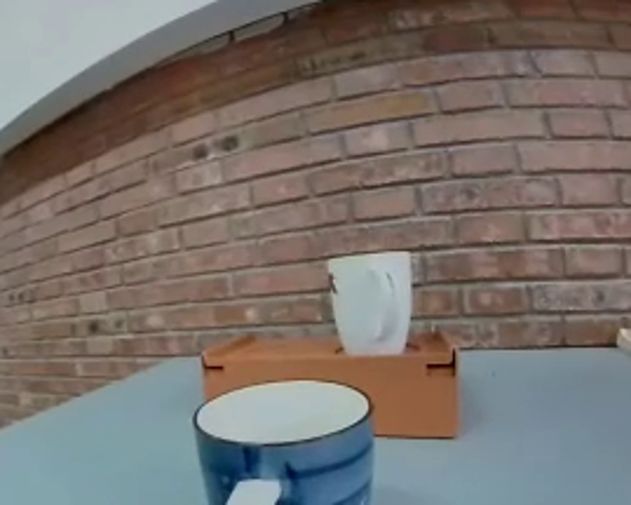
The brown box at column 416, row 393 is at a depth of 28.0 cm.
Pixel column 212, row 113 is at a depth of 73.2 cm.
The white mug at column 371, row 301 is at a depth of 30.4 cm.
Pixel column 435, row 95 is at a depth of 63.9 cm.
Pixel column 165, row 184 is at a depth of 75.2 cm.
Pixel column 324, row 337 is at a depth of 65.6 cm.
